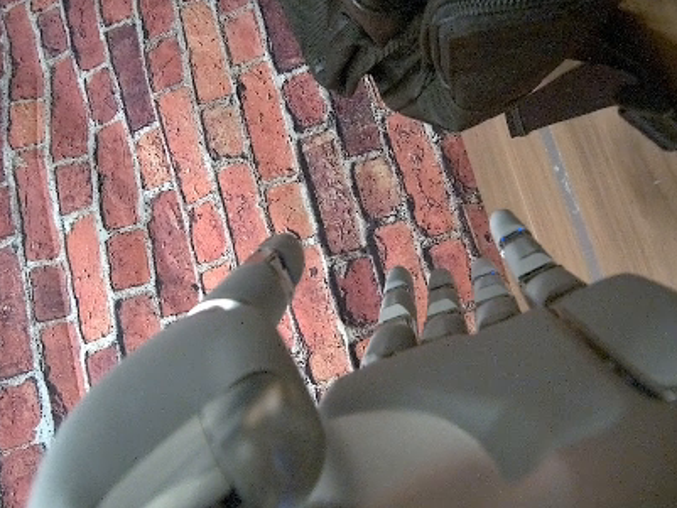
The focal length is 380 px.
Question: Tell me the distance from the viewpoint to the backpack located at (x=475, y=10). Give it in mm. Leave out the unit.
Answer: 110

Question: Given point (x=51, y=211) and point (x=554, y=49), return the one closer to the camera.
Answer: point (x=554, y=49)

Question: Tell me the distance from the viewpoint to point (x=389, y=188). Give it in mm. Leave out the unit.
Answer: 555

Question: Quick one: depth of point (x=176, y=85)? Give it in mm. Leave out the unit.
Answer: 656

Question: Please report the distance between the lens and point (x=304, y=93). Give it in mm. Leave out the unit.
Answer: 603

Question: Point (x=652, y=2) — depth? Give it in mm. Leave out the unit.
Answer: 141

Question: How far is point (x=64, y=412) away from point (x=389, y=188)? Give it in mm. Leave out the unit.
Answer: 576

